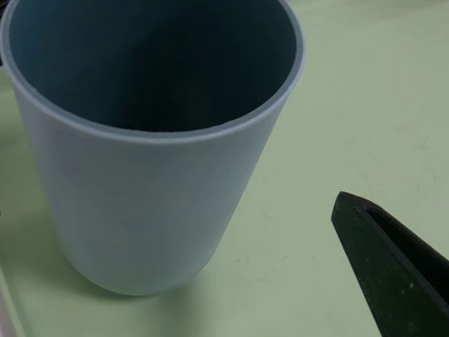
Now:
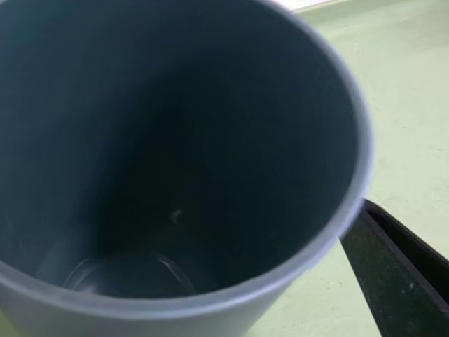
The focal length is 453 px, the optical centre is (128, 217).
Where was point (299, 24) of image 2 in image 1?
out of view
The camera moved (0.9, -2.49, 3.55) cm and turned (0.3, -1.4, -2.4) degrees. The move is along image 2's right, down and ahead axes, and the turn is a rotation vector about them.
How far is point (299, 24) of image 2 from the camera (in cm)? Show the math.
In image 1: out of view, so can't triangulate
Depth ~ 8.2 cm
